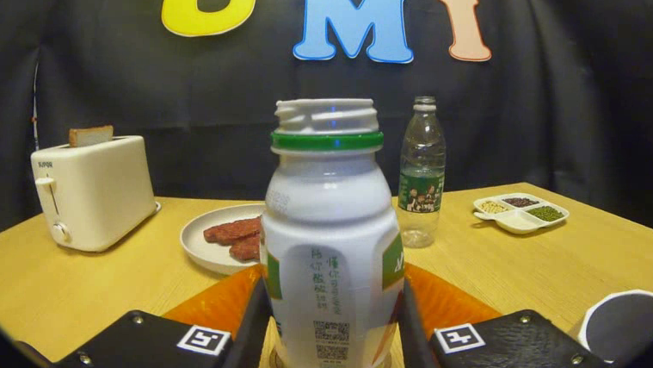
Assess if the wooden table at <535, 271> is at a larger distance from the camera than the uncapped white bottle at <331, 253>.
Yes.
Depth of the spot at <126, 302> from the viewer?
18.8 centimetres.
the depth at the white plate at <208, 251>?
28.9 centimetres.
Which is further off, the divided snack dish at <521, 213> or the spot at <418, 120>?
The divided snack dish at <521, 213>.
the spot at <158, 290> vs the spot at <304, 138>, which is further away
The spot at <158, 290>.
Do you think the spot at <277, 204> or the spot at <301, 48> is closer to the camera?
The spot at <277, 204>.
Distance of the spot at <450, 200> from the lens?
55.7 centimetres.
